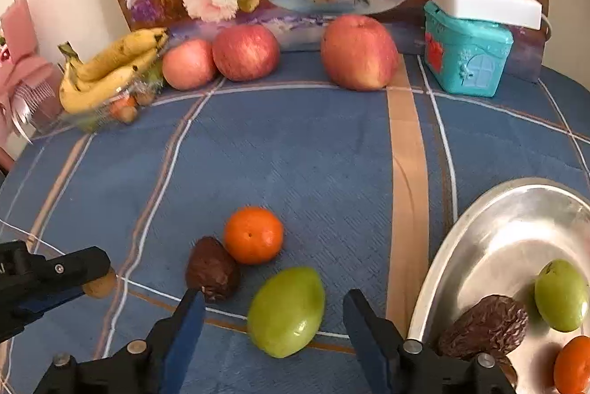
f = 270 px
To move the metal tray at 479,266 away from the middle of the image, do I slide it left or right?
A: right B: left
A

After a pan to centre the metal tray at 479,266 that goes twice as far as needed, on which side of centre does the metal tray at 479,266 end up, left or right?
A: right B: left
B

